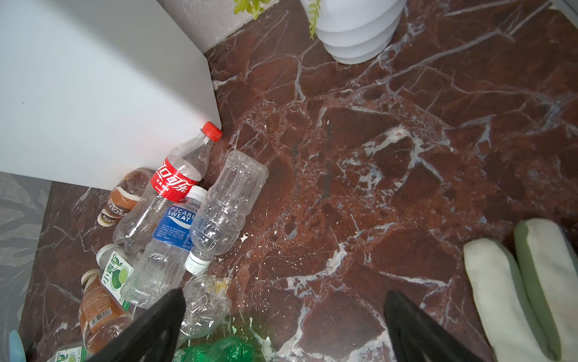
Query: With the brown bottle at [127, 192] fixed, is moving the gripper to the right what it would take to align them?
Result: no
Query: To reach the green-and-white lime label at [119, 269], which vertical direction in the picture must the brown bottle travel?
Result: down
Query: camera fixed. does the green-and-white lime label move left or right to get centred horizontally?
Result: right
